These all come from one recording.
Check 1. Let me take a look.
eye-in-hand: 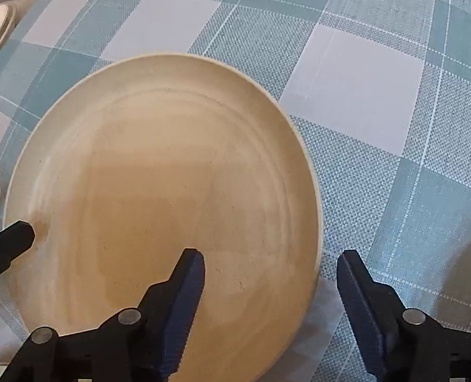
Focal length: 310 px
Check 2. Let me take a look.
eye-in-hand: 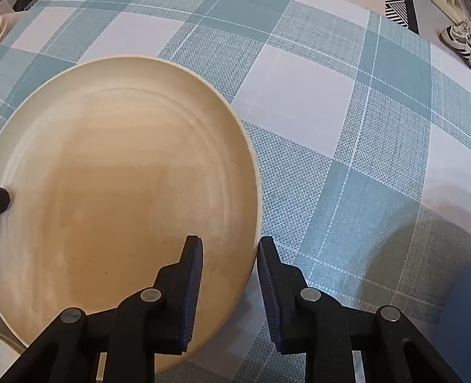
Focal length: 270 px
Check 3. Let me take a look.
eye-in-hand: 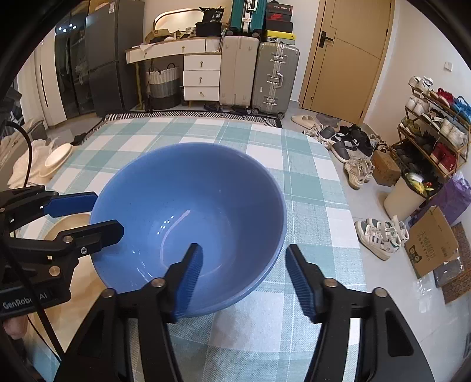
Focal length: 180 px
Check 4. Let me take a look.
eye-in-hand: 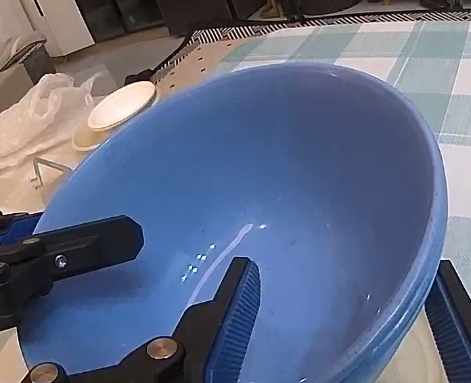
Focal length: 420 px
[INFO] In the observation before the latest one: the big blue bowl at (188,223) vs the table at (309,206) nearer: The big blue bowl.
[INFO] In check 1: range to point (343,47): 0.19 m.
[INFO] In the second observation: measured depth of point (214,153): 0.16 m.
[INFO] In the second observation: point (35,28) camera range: 0.23 m.
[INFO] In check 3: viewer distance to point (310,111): 2.11 m.
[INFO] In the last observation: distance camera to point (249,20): 2.27 m.
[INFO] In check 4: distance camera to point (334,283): 0.18 m.
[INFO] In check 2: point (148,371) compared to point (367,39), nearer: Point (148,371).
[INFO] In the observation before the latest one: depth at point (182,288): 0.08 m.
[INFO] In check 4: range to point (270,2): 2.29 m.
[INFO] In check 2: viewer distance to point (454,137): 0.18 m.
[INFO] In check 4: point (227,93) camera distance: 0.23 m.
